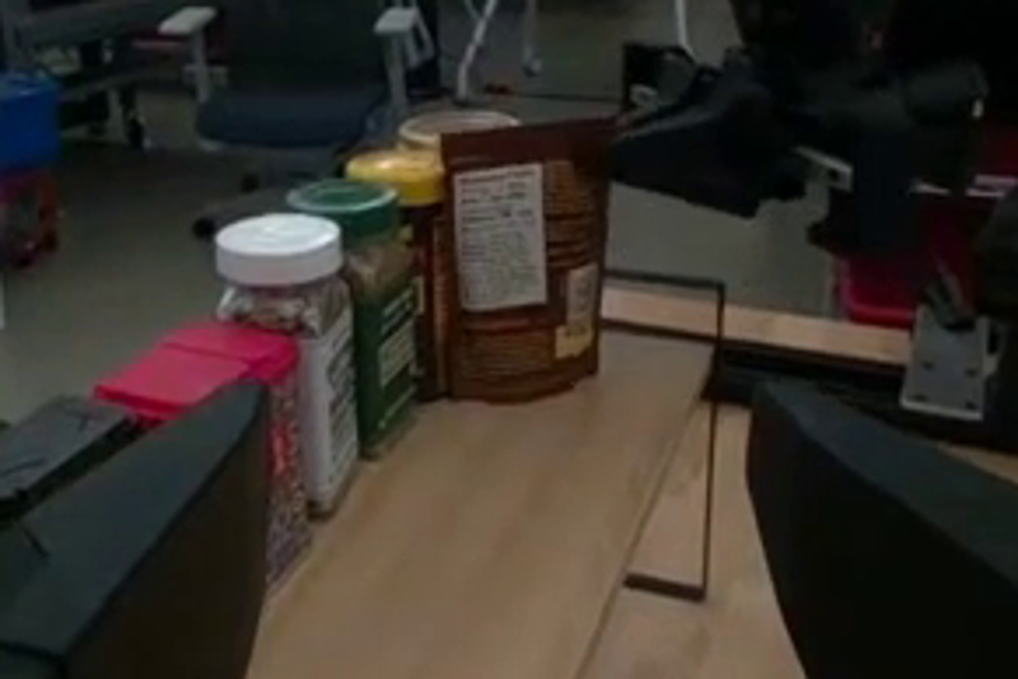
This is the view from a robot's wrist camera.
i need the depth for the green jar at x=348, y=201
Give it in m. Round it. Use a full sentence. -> Relative to the camera, the green jar at x=348, y=201 sits at a depth of 0.44 m.
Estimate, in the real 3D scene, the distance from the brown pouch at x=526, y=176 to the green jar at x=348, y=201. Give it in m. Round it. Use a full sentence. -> Measured point to point, the brown pouch at x=526, y=176 and the green jar at x=348, y=201 are 0.09 m apart.
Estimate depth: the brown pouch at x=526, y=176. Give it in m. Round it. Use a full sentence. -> From where the picture was taken, the brown pouch at x=526, y=176 is about 0.49 m away.
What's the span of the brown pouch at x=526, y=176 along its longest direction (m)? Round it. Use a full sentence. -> The actual length of the brown pouch at x=526, y=176 is close to 0.12 m.
